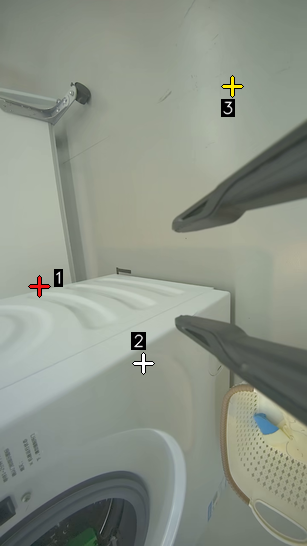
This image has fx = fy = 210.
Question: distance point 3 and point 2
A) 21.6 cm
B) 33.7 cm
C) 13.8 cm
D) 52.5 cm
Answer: D)

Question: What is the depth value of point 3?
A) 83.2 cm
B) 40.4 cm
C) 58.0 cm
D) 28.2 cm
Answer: B)

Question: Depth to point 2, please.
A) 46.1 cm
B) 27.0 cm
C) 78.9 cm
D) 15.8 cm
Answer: B)

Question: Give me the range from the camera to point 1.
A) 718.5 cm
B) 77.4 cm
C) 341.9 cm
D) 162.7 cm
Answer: B)

